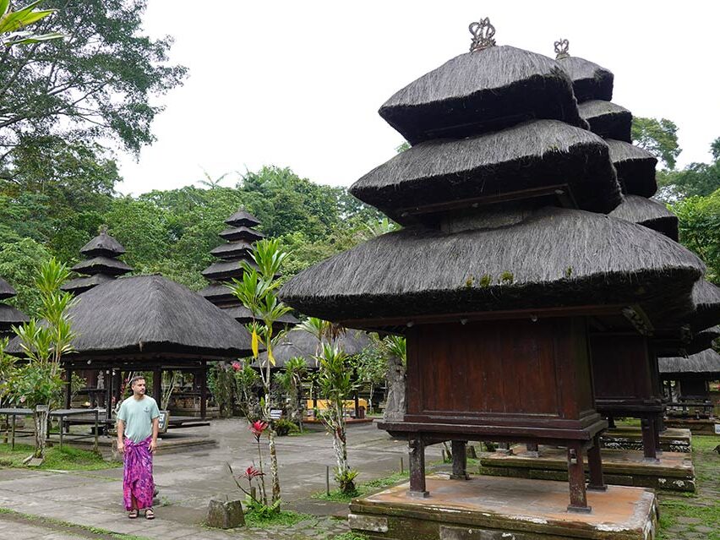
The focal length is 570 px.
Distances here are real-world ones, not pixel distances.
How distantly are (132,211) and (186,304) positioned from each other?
20116 millimetres

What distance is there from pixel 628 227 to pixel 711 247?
13992 millimetres

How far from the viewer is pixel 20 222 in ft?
96.5

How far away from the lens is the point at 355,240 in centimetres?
2495

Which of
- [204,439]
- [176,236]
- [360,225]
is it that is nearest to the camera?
[204,439]

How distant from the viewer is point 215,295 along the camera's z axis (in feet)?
95.9

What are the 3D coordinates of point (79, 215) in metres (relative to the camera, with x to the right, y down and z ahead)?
(-16.25, -3.13, 33.03)

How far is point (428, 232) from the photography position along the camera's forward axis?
7336mm

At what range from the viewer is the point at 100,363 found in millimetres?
15562

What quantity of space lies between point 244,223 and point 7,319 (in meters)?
12.0

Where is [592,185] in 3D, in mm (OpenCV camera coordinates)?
(2942, -1068, 7219)

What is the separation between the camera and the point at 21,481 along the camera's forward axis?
32.0 ft

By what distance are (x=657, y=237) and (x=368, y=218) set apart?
4093 centimetres

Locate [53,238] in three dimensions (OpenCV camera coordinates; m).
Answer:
(-17.04, -1.74, 31.78)

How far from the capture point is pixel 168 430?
16266 mm

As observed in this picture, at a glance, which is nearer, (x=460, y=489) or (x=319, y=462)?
(x=460, y=489)

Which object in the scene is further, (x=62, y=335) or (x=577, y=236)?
(x=62, y=335)

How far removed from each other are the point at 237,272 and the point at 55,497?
70.3ft

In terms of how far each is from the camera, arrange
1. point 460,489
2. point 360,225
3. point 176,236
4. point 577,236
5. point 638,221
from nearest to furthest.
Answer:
point 577,236 → point 460,489 → point 638,221 → point 360,225 → point 176,236

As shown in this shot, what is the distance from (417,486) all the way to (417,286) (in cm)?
246

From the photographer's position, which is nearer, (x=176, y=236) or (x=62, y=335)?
(x=62, y=335)

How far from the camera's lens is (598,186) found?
7.27 metres

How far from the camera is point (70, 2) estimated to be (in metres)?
22.3
